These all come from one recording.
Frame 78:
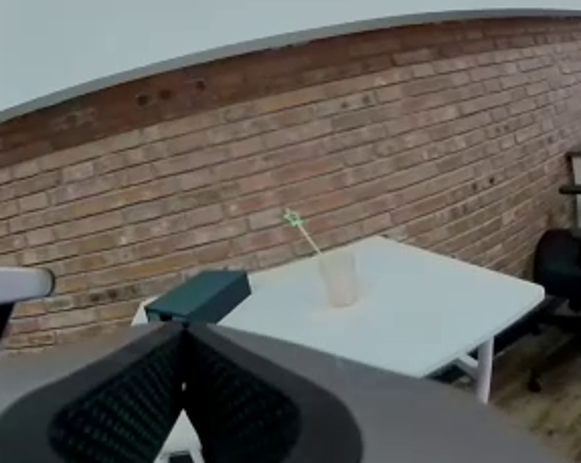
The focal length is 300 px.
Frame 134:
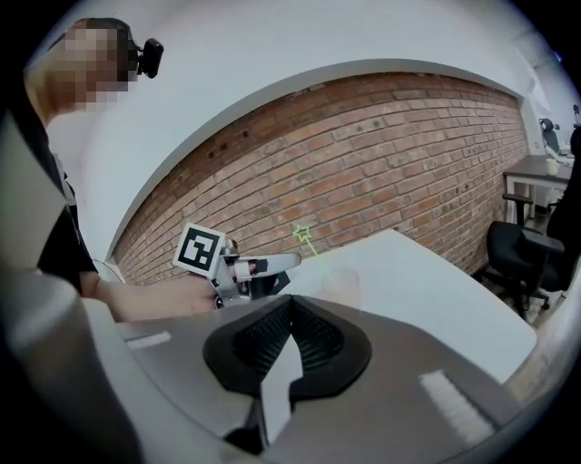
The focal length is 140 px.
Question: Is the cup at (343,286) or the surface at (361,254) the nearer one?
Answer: cup at (343,286)

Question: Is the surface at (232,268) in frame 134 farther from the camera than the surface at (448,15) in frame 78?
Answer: no

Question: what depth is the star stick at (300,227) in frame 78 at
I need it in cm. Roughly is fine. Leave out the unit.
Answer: 100

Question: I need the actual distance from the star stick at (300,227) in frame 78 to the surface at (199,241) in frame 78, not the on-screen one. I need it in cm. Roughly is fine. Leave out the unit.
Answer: 32

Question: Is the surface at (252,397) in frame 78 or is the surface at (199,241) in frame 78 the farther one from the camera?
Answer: surface at (199,241) in frame 78

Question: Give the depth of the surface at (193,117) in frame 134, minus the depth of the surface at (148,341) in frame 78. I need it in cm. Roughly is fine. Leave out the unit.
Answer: 28

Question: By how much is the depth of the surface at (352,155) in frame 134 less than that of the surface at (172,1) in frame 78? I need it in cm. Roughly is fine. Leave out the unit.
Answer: 17

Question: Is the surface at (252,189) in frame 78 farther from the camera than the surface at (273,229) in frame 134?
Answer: yes

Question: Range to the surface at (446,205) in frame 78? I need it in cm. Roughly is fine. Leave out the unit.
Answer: 115

